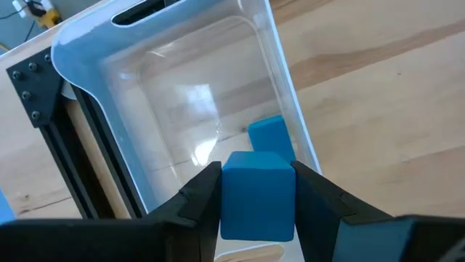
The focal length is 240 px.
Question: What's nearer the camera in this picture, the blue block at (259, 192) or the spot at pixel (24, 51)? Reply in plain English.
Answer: Between the blue block at (259, 192) and the spot at pixel (24, 51), the one closer to the camera is the blue block at (259, 192).

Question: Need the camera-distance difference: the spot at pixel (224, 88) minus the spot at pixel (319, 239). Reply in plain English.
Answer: Along the optical axis, the spot at pixel (224, 88) is offset behind the spot at pixel (319, 239) by 14.3 centimeters.

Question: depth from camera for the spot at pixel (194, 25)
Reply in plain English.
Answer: The camera sees the spot at pixel (194, 25) at a depth of 20.6 centimeters.

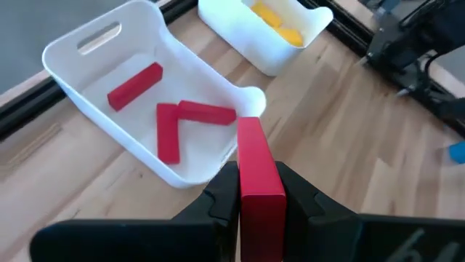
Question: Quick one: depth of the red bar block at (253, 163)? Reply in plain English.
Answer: Judging by eye, the red bar block at (253, 163) is 9.3 centimeters from the camera.

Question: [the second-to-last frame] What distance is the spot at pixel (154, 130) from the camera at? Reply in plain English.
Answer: Relative to the camera, the spot at pixel (154, 130) sits at a depth of 23.4 centimeters.

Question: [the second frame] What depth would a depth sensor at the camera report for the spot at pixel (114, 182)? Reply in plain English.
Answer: Seen from the camera, the spot at pixel (114, 182) lies at a depth of 26.2 centimeters.

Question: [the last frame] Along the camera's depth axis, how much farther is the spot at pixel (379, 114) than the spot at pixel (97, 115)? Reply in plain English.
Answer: From the camera, the spot at pixel (379, 114) is more distant than the spot at pixel (97, 115) by 22.3 centimeters.

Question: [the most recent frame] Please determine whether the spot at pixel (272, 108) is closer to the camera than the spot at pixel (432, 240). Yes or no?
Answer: no

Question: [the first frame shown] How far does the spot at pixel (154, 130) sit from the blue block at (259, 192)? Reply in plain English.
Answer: Measured in 3D, the distance from the blue block at (259, 192) to the spot at pixel (154, 130) is 17.1 centimeters.

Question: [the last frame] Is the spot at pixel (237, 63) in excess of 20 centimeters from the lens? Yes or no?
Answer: yes

